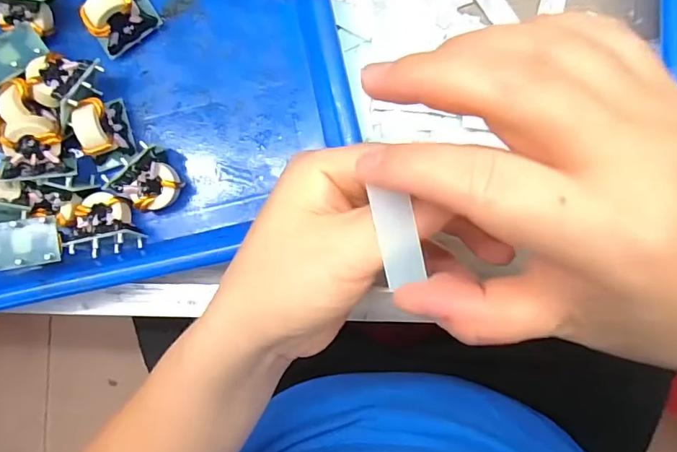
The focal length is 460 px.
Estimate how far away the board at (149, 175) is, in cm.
26.9
